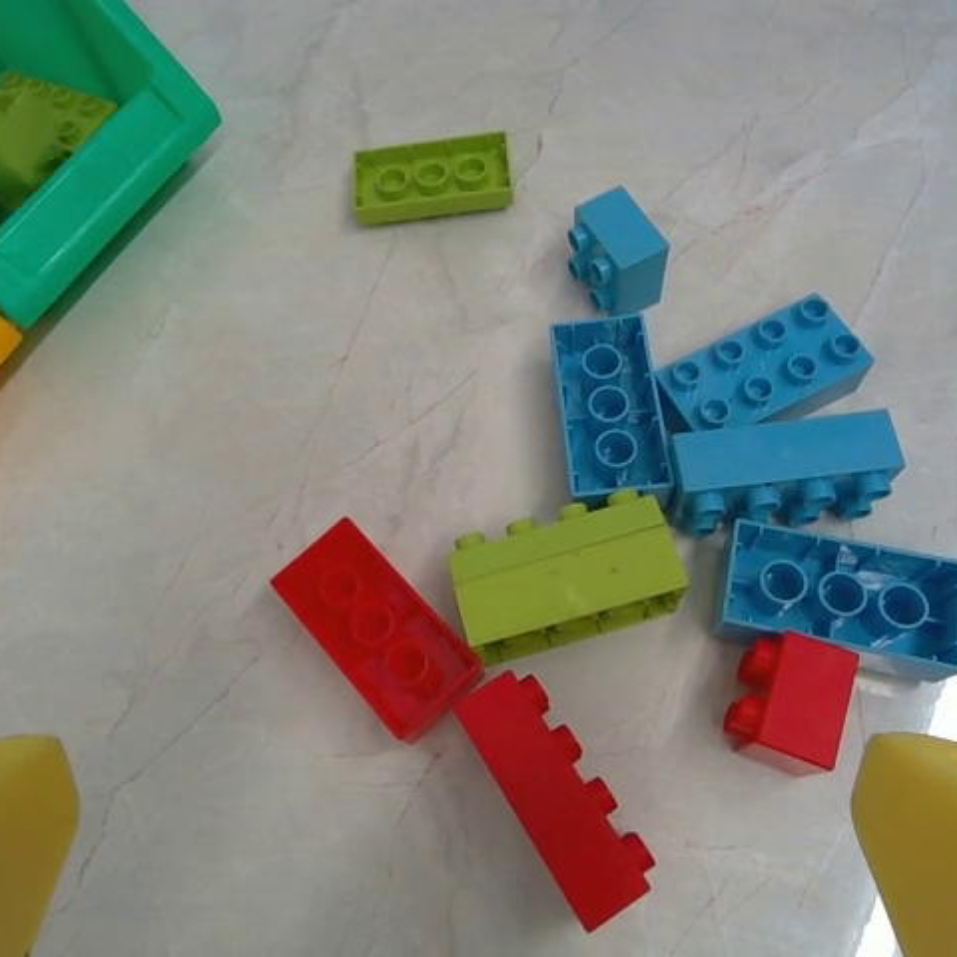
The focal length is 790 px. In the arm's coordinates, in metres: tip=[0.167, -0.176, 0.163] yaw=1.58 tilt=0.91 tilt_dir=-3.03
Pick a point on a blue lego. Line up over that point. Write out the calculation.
Blue lego: pixel (613, 423)
Spot straight below the gripper: (522, 817)
Offset right in the picture ≈ 0.033 m
Offset up in the picture ≈ 0.116 m
Picture right, in the arm's axes = (cos(yaw), sin(yaw)) = (cos(1.58), sin(1.58)) = (-0.009, 1.000)
Picture up, in the arm's axes = (-sin(yaw), cos(yaw)) = (-1.000, -0.009)
Move = offset right × picture right + offset up × picture up = 0.033 × (-0.009, 1.000) + 0.116 × (-1.000, -0.009) = (-0.116, 0.032) m
Target = tip + move = (0.167, -0.176) + (-0.116, 0.032) = (0.051, -0.144) m
Length of the move = √((-0.116)² + 0.032²) = 0.120 m
Lined up to begin with (within 0.02 m)? 0.120 ≥ 0.02, so no
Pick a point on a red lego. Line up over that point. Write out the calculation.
Red lego: pixel (403, 658)
Spot straight below the gripper: (522, 817)
Offset right in the picture ≈ -0.034 m
Offset up in the picture ≈ 0.044 m
Picture right, in the arm's axes = (cos(yaw), sin(yaw)) = (cos(1.58), sin(1.58)) = (-0.009, 1.000)
Picture up, in the arm's axes = (-sin(yaw), cos(yaw)) = (-1.000, -0.009)
Move = offset right × picture right + offset up × picture up = -0.034 × (-0.009, 1.000) + 0.044 × (-1.000, -0.009) = (-0.044, -0.034) m
Target = tip + move = (0.167, -0.176) + (-0.044, -0.034) = (0.123, -0.210) m
Length of the move = √((-0.044)² + (-0.034)²) = 0.056 m
Lined up to begin with (within 0.02 m)? 0.056 ≥ 0.02, so no
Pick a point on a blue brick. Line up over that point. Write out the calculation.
Blue brick: pixel (617, 244)
Spot straight below the gripper: (522, 817)
Offset right in the picture ≈ 0.040 m
Offset up in the picture ≈ 0.179 m
Picture right, in the arm's axes = (cos(yaw), sin(yaw)) = (cos(1.58), sin(1.58)) = (-0.009, 1.000)
Picture up, in the arm's axes = (-sin(yaw), cos(yaw)) = (-1.000, -0.009)
Move = offset right × picture right + offset up × picture up = 0.040 × (-0.009, 1.000) + 0.179 × (-1.000, -0.009) = (-0.179, 0.038) m
Target = tip + move = (0.167, -0.176) + (-0.179, 0.038) = (-0.012, -0.138) m
Length of the move = √((-0.179)² + 0.038²) = 0.183 m
Lined up to begin with (within 0.02 m)? 0.183 ≥ 0.02, so no
